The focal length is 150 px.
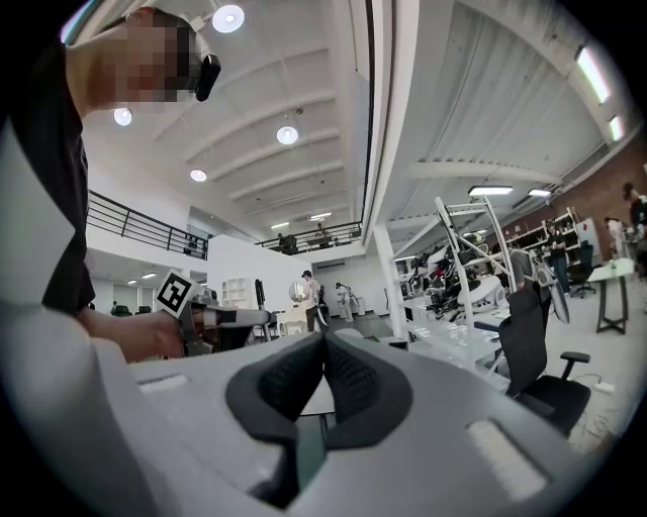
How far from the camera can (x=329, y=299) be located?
5.650 meters

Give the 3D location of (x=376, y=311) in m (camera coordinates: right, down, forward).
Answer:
(1.920, 2.021, 5.352)

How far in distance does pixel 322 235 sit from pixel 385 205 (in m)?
3.920

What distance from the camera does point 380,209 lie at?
8.267 feet

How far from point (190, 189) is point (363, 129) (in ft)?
21.138

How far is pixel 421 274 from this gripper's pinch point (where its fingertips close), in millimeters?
1780

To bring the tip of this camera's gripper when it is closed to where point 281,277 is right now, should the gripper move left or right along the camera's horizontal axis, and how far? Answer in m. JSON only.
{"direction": "left", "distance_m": 1.298}

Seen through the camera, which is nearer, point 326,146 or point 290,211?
point 326,146

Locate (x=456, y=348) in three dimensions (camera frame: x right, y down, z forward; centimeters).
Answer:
(127.2, 88.8, 106.9)

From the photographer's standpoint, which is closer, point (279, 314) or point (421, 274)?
point (421, 274)

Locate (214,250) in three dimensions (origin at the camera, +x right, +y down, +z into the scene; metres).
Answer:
(-4.033, -0.238, 4.878)

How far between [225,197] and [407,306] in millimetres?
8075

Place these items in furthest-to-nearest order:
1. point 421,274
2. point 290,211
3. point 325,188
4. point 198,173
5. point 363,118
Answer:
point 290,211 → point 325,188 → point 198,173 → point 363,118 → point 421,274

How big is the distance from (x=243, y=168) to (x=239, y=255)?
353.8cm

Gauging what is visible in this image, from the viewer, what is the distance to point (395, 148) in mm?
1304

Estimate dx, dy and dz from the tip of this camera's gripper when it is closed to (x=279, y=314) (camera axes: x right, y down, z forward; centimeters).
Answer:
(-118.3, 144.5, 365.8)

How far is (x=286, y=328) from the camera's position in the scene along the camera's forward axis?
3684 millimetres

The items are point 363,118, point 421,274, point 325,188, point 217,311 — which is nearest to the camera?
point 217,311

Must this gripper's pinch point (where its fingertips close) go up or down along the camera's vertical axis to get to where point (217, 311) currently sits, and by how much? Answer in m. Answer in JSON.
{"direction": "down", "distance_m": 0.033}

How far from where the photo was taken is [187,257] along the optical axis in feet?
13.354

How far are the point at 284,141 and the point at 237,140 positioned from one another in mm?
2220

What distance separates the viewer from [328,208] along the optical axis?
8341 millimetres

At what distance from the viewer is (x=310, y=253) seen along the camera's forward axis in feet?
18.428

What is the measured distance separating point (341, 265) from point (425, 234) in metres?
4.496

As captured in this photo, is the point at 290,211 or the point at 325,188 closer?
the point at 325,188

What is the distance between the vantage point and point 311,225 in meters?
8.365

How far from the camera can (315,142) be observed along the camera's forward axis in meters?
4.647
